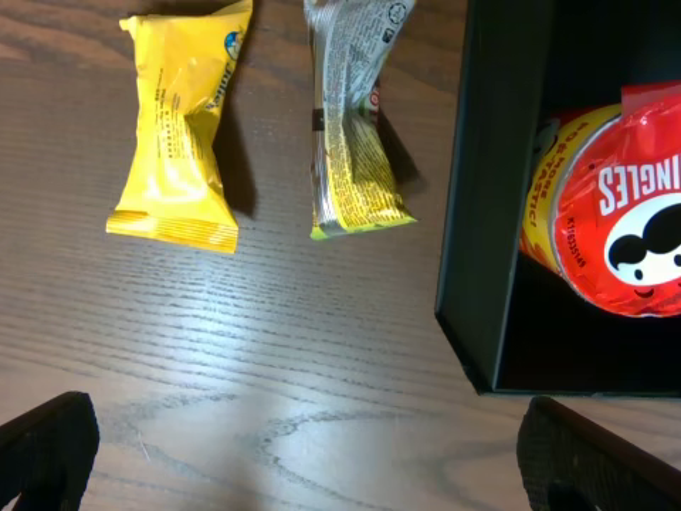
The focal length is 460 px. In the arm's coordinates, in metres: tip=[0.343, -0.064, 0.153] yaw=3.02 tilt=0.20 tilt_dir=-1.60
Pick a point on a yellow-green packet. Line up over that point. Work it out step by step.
Yellow-green packet: pixel (353, 135)
Going straight down, the gripper lands at: (309, 243)
Error right in the image ≈ 0.019 m
Error up in the image ≈ 0.058 m
Image right, in the arm's axes = (cos(yaw), sin(yaw)) = (cos(3.02), sin(3.02)) = (-0.993, 0.121)
Image up, in the arm's axes = (-sin(yaw), cos(yaw)) = (-0.121, -0.993)
Move = error right × image right + error up × image up = 0.019 × (-0.993, 0.121) + 0.058 × (-0.121, -0.993) = (-0.026, -0.055) m
Target = tip + move = (0.343, -0.064) + (-0.026, -0.055) = (0.317, -0.119) m
Distance to move = √((-0.026)² + (-0.055)²) = 0.061 m
Lined up already (within 0.02 m)? 0.061 ≥ 0.02, so no
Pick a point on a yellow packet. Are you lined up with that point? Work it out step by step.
Yellow packet: pixel (185, 135)
Going straight down, the gripper lands at: (309, 243)
Error right in the image ≈ -0.055 m
Error up in the image ≈ 0.058 m
Image right, in the arm's axes = (cos(yaw), sin(yaw)) = (cos(3.02), sin(3.02)) = (-0.993, 0.121)
Image up, in the arm's axes = (-sin(yaw), cos(yaw)) = (-0.121, -0.993)
Move = error right × image right + error up × image up = -0.055 × (-0.993, 0.121) + 0.058 × (-0.121, -0.993) = (0.048, -0.064) m
Target = tip + move = (0.343, -0.064) + (0.048, -0.064) = (0.391, -0.128) m
Distance to move = √(0.048² + (-0.064)²) = 0.080 m
Lined up (within 0.02 m)? 0.080 ≥ 0.02, so no
